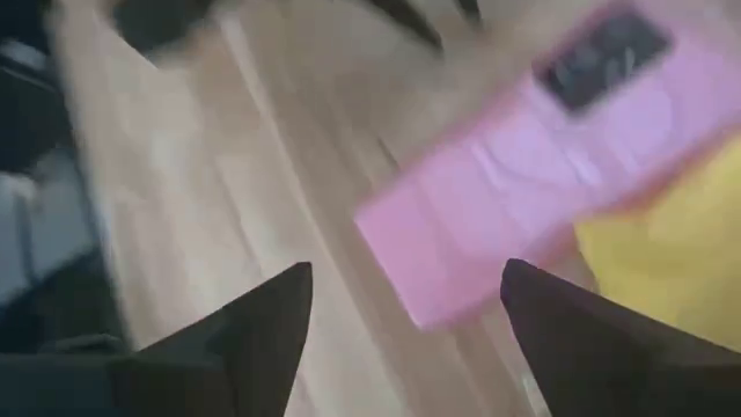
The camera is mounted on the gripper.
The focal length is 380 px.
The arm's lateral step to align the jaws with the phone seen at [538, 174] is 0.059 m right.
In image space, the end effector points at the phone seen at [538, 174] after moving up.
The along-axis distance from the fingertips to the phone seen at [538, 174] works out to 0.056 m.
